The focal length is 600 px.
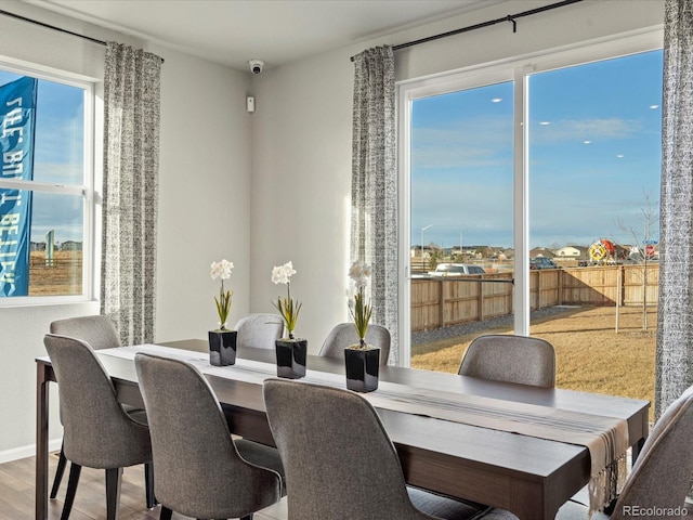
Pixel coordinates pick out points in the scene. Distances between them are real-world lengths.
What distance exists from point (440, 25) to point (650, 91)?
139 cm

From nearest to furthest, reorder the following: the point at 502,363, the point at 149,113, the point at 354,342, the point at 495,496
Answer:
1. the point at 495,496
2. the point at 502,363
3. the point at 354,342
4. the point at 149,113

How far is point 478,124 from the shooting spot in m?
3.92

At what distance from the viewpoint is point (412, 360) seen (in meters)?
4.19

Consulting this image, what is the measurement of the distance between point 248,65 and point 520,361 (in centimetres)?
348

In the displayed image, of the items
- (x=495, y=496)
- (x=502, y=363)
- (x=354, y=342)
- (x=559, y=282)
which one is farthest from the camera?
(x=559, y=282)

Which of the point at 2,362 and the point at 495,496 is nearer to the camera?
the point at 495,496

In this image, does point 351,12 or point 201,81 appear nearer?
point 351,12

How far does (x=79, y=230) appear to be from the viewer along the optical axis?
4.12 m

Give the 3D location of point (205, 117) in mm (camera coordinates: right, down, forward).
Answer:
(-1125, -1134, 4777)

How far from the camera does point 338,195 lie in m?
4.51

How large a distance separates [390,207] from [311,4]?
4.50 feet

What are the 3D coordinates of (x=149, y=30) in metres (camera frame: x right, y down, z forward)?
(-1.36, -1.58, 4.15)

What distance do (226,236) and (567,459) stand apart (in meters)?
3.88

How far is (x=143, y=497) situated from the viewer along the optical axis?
3090 millimetres

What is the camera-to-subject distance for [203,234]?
4.77 m

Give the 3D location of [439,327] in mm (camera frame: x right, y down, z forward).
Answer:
(630, 460, 4082)

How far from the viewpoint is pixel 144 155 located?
4.17m

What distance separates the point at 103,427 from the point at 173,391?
2.18 feet

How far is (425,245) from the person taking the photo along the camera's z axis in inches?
163

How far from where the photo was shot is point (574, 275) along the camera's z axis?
3508 mm

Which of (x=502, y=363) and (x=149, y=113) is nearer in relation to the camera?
(x=502, y=363)

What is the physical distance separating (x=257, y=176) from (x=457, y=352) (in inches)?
89.7
